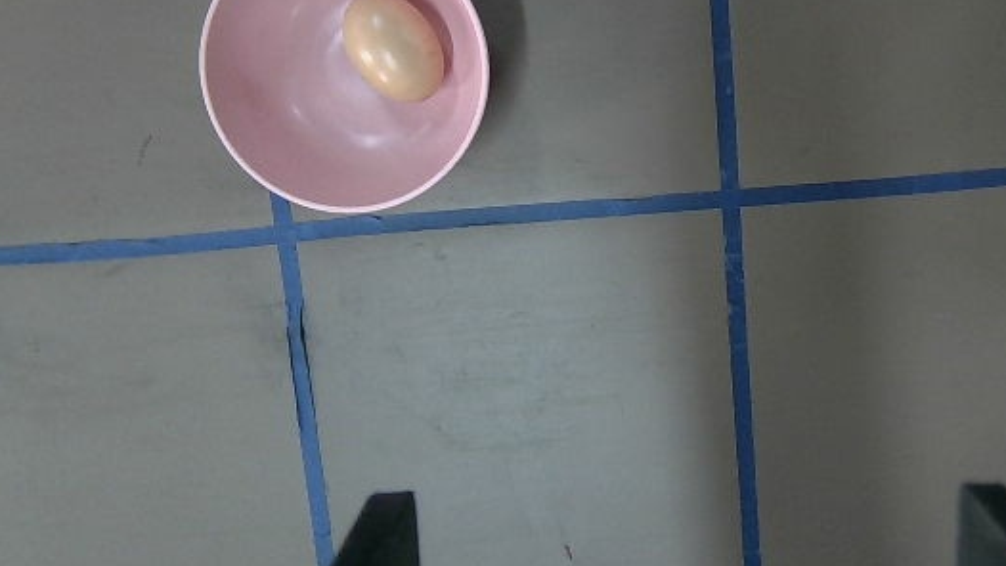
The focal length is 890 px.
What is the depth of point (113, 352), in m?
0.490
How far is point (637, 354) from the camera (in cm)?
48.6
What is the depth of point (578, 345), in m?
0.486
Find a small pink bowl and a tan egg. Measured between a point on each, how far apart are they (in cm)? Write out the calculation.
Small pink bowl: pixel (297, 117), depth ~ 45.5 cm
Tan egg: pixel (391, 44), depth ~ 42.9 cm
Difference across the image ~ 6.4 cm
Depth difference = 45.5 - 42.9 = 2.6 cm
Straight-line distance = sqrt(difference across the image**2 + depth difference**2) = sqrt(6.4**2 + 2.6**2) = 6.9 cm
